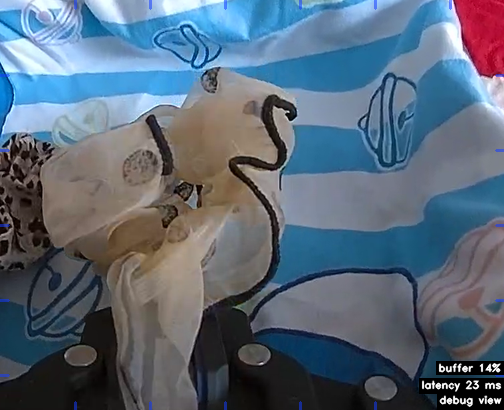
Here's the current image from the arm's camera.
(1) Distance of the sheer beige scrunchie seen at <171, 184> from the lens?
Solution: 93 mm.
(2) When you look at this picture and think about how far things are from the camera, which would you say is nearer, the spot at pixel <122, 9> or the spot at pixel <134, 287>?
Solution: The spot at pixel <134, 287>.
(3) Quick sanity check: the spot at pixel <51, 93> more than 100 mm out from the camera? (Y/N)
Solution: Y.
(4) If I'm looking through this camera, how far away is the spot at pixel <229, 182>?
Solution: 91 mm.
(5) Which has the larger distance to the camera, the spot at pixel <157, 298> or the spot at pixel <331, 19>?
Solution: The spot at pixel <331, 19>.
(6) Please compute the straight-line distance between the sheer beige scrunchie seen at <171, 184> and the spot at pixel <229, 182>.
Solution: 14 mm.
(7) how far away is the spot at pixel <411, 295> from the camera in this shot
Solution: 111 mm.
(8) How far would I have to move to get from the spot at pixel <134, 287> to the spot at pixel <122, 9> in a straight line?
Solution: 157 mm.
